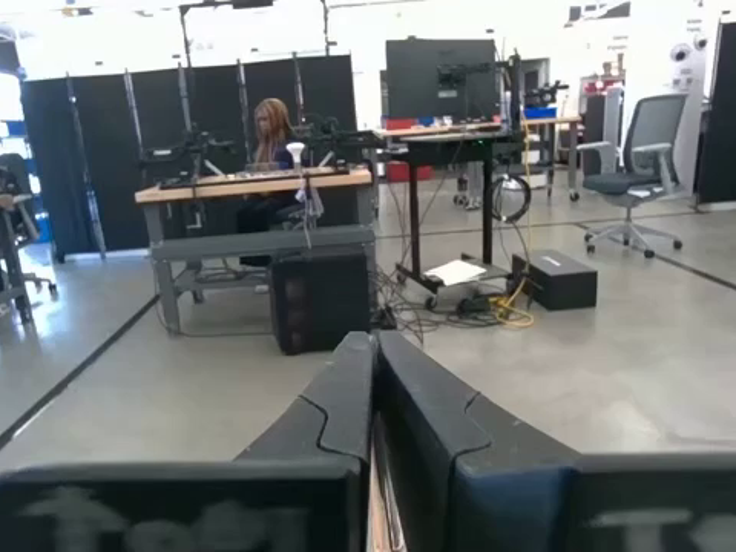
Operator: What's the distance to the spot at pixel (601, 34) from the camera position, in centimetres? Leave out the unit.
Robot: 492.7
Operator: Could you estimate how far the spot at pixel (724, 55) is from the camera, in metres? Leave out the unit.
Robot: 4.283
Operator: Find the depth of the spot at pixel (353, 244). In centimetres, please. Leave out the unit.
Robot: 260.0
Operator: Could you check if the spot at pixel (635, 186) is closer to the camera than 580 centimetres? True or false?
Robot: true
